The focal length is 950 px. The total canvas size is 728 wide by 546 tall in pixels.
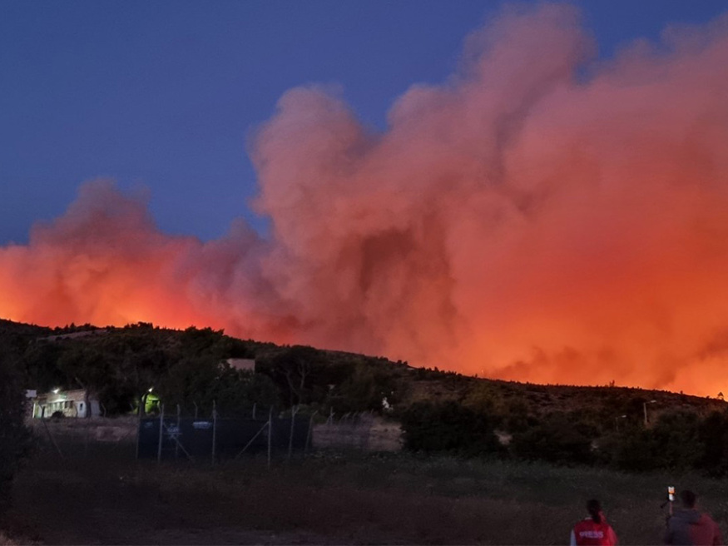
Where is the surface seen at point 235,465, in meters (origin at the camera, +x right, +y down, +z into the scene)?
(-4.05, 6.11, 30.38)

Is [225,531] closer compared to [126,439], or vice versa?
[225,531]

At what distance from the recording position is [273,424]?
114ft

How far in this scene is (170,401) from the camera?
4899cm

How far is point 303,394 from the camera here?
77.8 meters

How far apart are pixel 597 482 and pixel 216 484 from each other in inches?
545

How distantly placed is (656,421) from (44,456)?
26.9 m

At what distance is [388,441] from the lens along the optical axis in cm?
4394

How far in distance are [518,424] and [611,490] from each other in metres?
18.9

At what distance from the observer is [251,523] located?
1945cm

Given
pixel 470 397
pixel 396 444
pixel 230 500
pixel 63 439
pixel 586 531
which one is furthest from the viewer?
pixel 470 397

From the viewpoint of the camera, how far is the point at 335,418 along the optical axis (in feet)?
188

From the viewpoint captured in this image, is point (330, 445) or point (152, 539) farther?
point (330, 445)

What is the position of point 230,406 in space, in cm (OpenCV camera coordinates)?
(-647, 651, 4673)

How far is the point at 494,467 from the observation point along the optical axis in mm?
36045

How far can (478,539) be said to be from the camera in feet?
60.1

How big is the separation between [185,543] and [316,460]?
53.5ft

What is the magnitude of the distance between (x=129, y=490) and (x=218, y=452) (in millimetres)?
9369

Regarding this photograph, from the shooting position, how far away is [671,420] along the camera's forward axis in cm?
4202

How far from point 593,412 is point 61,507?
56969 millimetres

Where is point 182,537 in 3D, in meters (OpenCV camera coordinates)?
(-3.35, 4.89, 17.78)

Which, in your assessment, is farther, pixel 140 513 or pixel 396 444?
pixel 396 444

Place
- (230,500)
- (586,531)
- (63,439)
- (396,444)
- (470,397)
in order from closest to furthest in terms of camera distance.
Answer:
(586,531), (230,500), (63,439), (396,444), (470,397)
